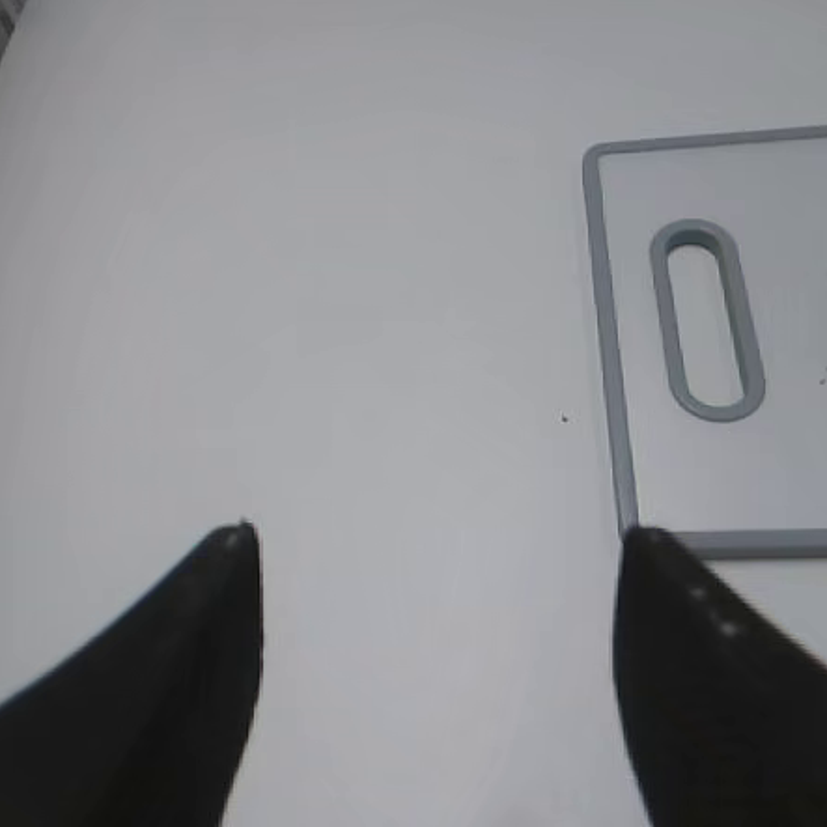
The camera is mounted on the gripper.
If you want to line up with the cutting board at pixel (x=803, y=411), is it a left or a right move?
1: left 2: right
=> 2: right
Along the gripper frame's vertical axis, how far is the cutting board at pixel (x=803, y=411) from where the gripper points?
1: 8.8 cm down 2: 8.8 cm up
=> 1: 8.8 cm down
